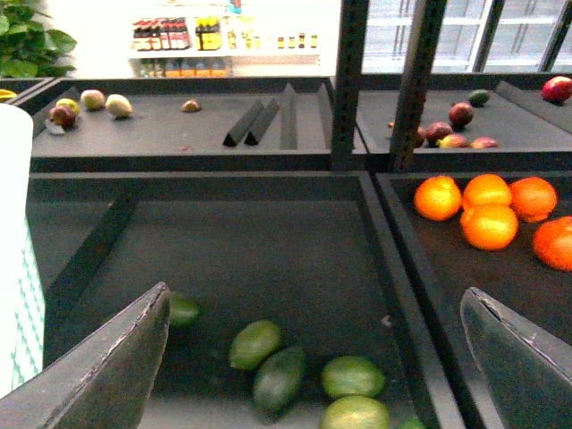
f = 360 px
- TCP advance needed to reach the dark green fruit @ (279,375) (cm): 21.8
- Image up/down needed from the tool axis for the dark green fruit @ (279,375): down
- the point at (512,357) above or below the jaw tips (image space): below
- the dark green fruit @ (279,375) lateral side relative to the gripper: left
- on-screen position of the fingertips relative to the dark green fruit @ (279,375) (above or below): above
